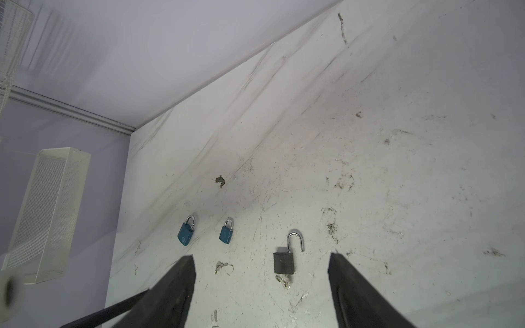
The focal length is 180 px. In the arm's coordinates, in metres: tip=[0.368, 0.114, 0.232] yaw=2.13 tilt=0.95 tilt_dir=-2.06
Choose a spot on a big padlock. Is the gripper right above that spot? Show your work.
Big padlock: at (283, 258)
Going straight down, the gripper lands at: (344, 237)
Offset right in the image ≈ -0.093 m
Offset up in the image ≈ -0.032 m
Image right, in the arm's axes = (cos(yaw), sin(yaw)) = (cos(2.13), sin(2.13)) = (-0.531, 0.848)
Image up, in the arm's axes = (-sin(yaw), cos(yaw)) = (-0.848, -0.531)
Move = offset right · image right + offset up · image up = -0.093 · (-0.531, 0.848) + (-0.032) · (-0.848, -0.531) = (0.077, -0.062) m
New position = tip + move = (0.368, 0.114) + (0.077, -0.062) = (0.445, 0.052) m
Length of the move = √(0.077² + (-0.062)²) = 0.099 m
Lined up (within 0.02 m)? 0.099 ≥ 0.02, so no
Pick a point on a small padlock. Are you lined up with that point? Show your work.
Small padlock: at (186, 229)
Going straight down, the gripper lands at: (344, 237)
Offset right in the image ≈ -0.342 m
Offset up in the image ≈ 0.008 m
Image right, in the arm's axes = (cos(yaw), sin(yaw)) = (cos(2.13), sin(2.13)) = (-0.531, 0.848)
Image up, in the arm's axes = (-sin(yaw), cos(yaw)) = (-0.848, -0.531)
Move = offset right · image right + offset up · image up = -0.342 · (-0.531, 0.848) + 0.008 · (-0.848, -0.531) = (0.175, -0.294) m
New position = tip + move = (0.368, 0.114) + (0.175, -0.294) = (0.543, -0.180) m
Length of the move = √(0.175² + (-0.294)²) = 0.342 m
Lined up (within 0.02 m)? 0.342 ≥ 0.02, so no
